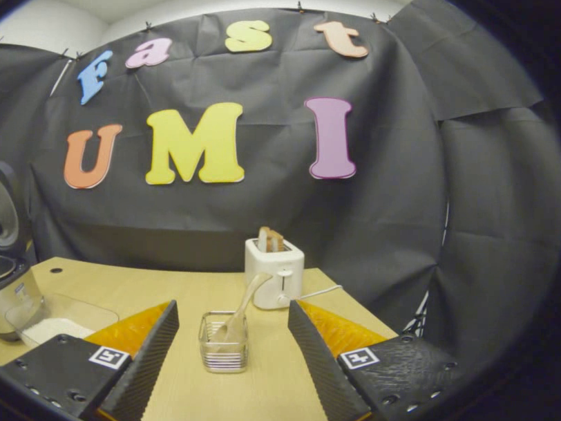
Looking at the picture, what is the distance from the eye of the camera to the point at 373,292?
0.738m

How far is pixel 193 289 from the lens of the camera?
1.979 feet

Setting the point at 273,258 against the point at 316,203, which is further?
the point at 316,203

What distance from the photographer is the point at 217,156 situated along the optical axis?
2.297 feet

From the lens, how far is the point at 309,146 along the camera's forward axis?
0.695 metres

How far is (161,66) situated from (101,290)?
1009 millimetres

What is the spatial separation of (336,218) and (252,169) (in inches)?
13.04

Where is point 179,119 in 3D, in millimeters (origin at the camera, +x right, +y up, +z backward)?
(-337, 373, -692)

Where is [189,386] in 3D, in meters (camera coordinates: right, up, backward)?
(-0.114, -0.298, -0.218)

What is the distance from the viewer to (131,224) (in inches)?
27.42

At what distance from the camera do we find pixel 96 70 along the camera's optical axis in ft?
2.192

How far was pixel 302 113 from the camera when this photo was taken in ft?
2.273

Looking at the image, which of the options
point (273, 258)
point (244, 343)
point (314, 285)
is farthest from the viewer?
point (314, 285)

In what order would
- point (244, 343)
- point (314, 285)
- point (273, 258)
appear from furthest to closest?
point (314, 285), point (273, 258), point (244, 343)

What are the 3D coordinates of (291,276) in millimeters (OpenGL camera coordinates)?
(30, -170, -511)

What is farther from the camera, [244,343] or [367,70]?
[367,70]

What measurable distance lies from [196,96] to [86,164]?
1.859 ft

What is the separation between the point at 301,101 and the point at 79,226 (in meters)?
1.035

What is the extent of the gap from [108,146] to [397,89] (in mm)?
1180

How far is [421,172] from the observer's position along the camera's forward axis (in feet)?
2.313

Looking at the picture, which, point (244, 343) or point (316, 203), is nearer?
point (244, 343)

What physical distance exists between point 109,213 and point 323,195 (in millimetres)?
785

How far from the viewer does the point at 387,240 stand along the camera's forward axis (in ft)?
2.432
